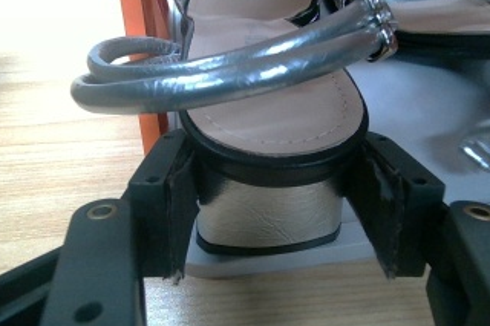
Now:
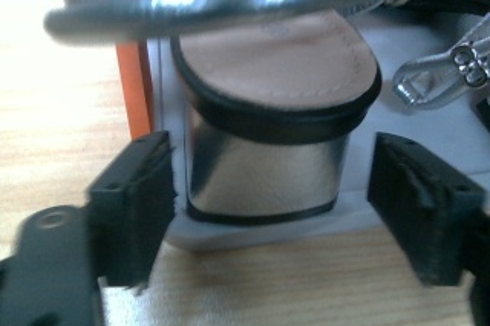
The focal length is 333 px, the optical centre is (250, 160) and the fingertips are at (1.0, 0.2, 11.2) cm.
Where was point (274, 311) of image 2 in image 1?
out of view
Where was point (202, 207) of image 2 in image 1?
[211, 239]
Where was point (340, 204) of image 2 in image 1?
[343, 235]
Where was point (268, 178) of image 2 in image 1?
[267, 214]
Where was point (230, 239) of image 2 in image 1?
[239, 268]
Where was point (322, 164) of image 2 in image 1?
[318, 201]
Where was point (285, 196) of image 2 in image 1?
[286, 230]
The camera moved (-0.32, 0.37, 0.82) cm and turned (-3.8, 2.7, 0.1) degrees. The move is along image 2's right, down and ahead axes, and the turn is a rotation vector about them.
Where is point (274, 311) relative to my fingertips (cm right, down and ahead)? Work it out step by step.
In image 1: out of view, so can't triangulate
Depth by eye: about 10.6 cm
Right of the camera = (x - centre x) * depth / focal length = (274 - 250) * 10.6 / 333 = 0.8 cm
Down from the camera = (y - centre y) * depth / focal length = (311 - 160) * 10.6 / 333 = 4.8 cm
Offset = (right, down, depth) - fingertips = (0.8, 4.8, 10.6) - (1.0, 0.2, 11.2) = (-0.2, 4.6, -0.6) cm
Between the fingers? no
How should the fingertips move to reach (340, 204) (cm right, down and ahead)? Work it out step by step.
In image 1: (343, 235)
Lens distortion: small
Without the rotation = (343, 235) rotated by (3.8, -2.7, -0.1) degrees = (325, 211)
Parallax in x = 325 - 340 = -15 px
Pixels from centre = 325 - 250 = 75 px
Depth = (focal length * move right - pixels from centre * move ahead) / parallax = (333 * (-0.32) - 75 * 0.82) / (-15) = (-106.56 - 61.5) / (-15) = -168.06 / (-15) = 11.2 cm
Right of the camera = (x - centre x) * depth / focal length = (340 - 250) * 11.2 / 333 = 3.0 cm
Down from the camera = (y - centre y) * depth / focal length = (204 - 160) * 11.2 / 333 = 1.5 cm
Offset = (right, down, depth) - fingertips = (3.0, 1.5, 11.2) - (1.0, 0.2, 11.2) = (2.0, 1.3, 0.0) cm
Between the fingers? maybe
